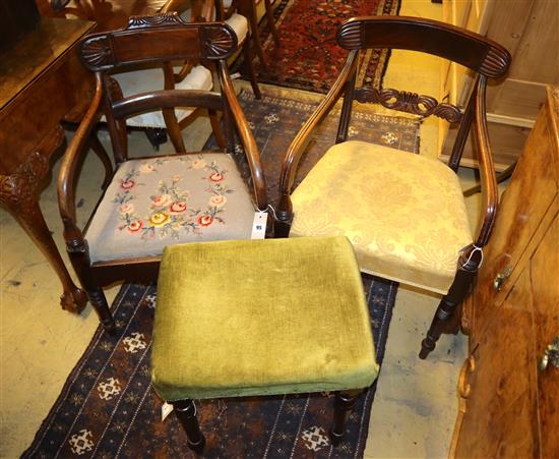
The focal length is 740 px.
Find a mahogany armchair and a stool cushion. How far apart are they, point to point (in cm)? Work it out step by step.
Mahogany armchair: at (397, 181), depth ≈ 203.4 cm
Stool cushion: at (261, 320), depth ≈ 169.4 cm
Difference in the image plane ≈ 49.9 cm
Depth difference = 203.4 − 169.4 = 34.0 cm
Straight-line distance = √(difference in the image plane² + depth difference²) = √(49.9² + 34.0²) = 60.4 cm
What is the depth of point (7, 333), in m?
2.23
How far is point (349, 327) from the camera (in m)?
1.68
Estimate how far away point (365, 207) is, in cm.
197.2
